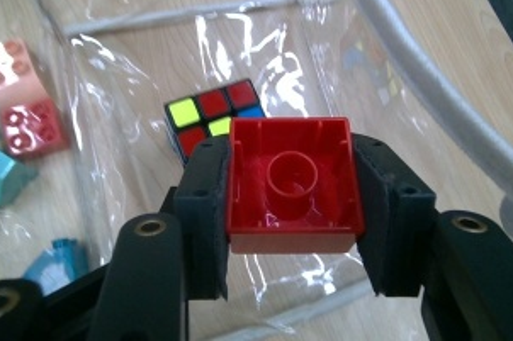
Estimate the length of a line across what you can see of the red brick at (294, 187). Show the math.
Physical span ≈ 3.7 cm
Edges: (294, 119), (294, 253)
Span in pixels = 253 − 119 = 134 px
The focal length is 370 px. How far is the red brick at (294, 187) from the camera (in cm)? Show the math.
Distance = focal length × physical span / span in pixels = 370 × 3.7 / 134 = 10.2 cm
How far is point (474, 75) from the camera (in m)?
0.34
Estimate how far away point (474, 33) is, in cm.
35.4
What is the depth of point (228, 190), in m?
0.09
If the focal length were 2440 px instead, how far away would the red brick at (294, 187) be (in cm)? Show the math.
Distance = focal length × physical span / span in pixels = 2440 × 3.7 / 134 = 67.4 cm
